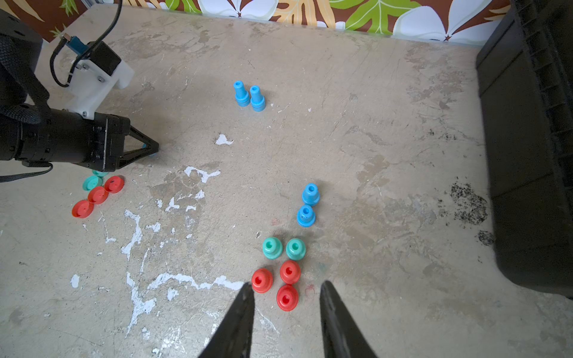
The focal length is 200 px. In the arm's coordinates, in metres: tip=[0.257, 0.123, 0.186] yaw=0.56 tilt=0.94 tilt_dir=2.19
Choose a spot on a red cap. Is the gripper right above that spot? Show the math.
Red cap: pixel (289, 269)
Going straight down, the gripper lands at: (295, 291)
Offset right in the image ~ -0.006 m
Offset up in the image ~ 0.021 m
Image right, in the arm's axes = (cos(yaw), sin(yaw)) = (cos(0.56), sin(0.56)) = (0.847, 0.531)
Image up, in the arm's axes = (-sin(yaw), cos(yaw)) = (-0.531, 0.847)
Move = offset right * image right + offset up * image up = -0.006 * (0.847, 0.531) + 0.021 * (-0.531, 0.847) = (-0.016, 0.015) m
Target = tip + move = (0.257, 0.123) + (-0.016, 0.015) = (0.241, 0.138) m
Length of the move = sqrt((-0.016)**2 + 0.015**2) = 0.022 m
Lined up (within 0.02 m)? 0.022 >= 0.02, so no
